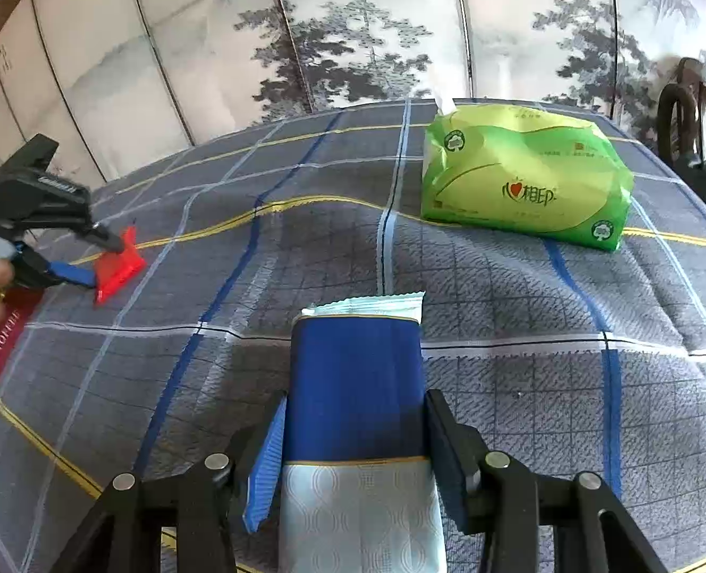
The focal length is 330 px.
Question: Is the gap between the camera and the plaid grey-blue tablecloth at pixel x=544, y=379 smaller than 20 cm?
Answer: Yes.

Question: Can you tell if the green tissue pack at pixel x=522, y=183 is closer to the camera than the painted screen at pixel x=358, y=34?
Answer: Yes.

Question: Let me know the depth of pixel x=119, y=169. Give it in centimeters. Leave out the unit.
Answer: 107.3

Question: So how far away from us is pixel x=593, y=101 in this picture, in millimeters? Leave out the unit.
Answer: 706

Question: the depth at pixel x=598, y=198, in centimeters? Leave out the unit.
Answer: 13.9

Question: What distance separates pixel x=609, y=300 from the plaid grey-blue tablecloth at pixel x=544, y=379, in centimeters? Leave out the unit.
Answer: 7.0

